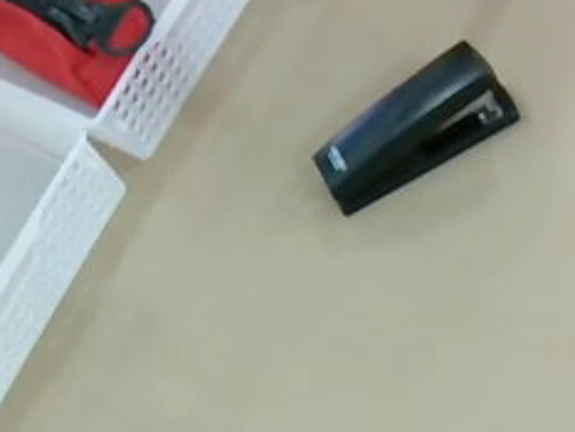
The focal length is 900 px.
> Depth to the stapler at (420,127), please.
About 479mm.
